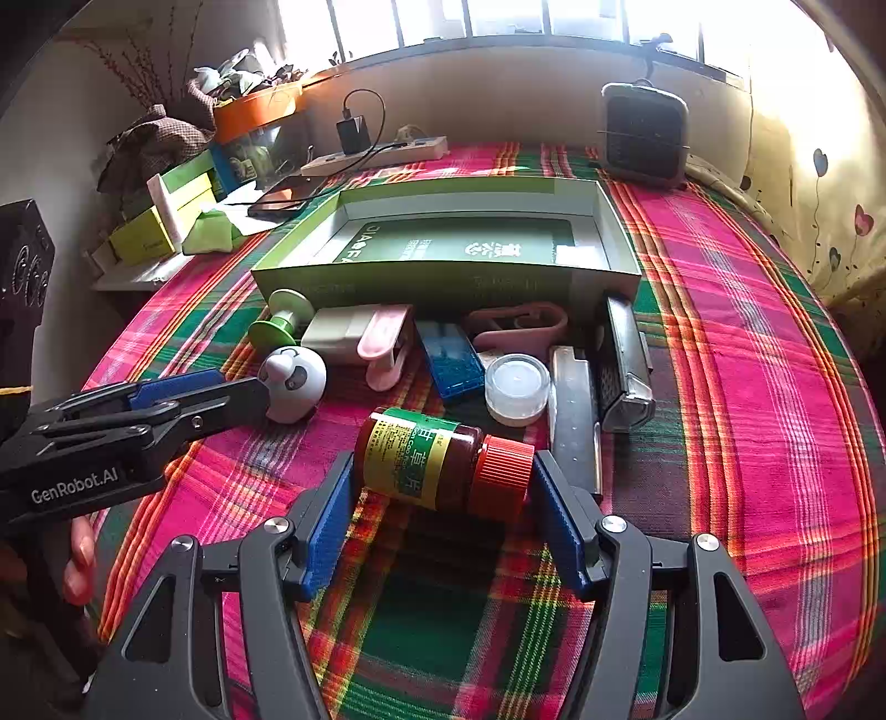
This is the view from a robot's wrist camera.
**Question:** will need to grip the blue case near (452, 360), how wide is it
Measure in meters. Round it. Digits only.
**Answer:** 0.02

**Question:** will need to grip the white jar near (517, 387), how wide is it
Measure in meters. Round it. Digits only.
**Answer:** 0.03

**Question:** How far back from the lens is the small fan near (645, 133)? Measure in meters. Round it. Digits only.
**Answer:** 0.27

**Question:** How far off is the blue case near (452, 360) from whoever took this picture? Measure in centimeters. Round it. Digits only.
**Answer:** 15

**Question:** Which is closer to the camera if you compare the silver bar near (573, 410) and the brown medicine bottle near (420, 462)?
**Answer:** brown medicine bottle

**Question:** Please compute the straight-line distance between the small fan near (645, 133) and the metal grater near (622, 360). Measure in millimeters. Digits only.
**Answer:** 355

